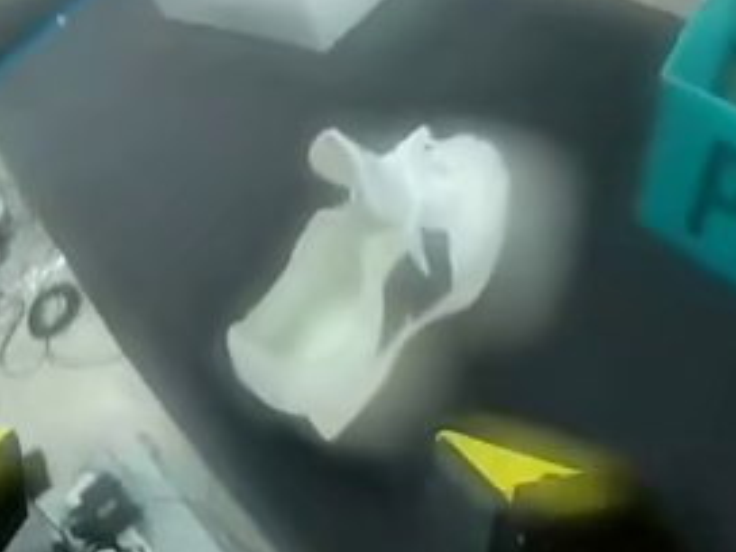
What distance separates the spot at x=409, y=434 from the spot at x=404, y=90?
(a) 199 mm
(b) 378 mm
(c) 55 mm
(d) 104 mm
b
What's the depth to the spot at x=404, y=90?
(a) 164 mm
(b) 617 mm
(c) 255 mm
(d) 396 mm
b
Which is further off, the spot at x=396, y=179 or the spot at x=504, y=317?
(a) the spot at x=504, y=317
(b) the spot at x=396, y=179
a
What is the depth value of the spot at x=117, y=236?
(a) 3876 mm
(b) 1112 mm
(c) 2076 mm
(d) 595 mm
d
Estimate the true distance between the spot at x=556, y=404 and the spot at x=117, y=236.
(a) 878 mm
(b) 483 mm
b
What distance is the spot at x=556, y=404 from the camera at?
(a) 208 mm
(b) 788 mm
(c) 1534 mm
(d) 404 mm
d
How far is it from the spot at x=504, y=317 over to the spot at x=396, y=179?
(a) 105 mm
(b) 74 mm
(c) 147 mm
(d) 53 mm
c
